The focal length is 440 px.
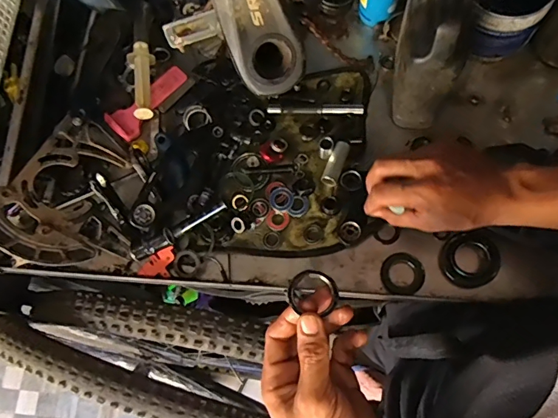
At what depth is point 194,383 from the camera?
121.4 cm

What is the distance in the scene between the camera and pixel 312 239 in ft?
1.742

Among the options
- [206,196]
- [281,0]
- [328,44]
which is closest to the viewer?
[281,0]

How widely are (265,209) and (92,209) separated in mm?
207

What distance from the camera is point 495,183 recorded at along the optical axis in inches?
16.36

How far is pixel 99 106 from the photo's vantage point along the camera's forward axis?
1.992 ft

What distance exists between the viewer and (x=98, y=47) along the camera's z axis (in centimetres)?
60.3

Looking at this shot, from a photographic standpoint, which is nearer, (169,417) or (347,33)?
(347,33)

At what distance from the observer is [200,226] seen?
0.545m

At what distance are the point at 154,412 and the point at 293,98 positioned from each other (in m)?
0.522

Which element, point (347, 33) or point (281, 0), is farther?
point (347, 33)

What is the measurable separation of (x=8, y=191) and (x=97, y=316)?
1.016 feet

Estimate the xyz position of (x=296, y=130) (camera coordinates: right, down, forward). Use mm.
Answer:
(22, -101, 571)

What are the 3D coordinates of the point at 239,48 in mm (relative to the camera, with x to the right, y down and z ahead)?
(-25, -102, 282)

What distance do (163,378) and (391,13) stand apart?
1.036 metres

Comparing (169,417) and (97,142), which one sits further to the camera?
(169,417)

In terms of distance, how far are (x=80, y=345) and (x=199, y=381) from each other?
0.333m

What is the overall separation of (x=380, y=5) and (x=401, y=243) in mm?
300

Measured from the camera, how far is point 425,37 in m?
0.409

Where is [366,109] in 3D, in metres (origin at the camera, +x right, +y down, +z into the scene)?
(0.112, -0.128, 0.570)

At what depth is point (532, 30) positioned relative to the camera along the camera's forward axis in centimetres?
51.0

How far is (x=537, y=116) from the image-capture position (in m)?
0.548

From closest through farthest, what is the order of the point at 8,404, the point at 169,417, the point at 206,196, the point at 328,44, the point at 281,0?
the point at 281,0
the point at 206,196
the point at 328,44
the point at 169,417
the point at 8,404
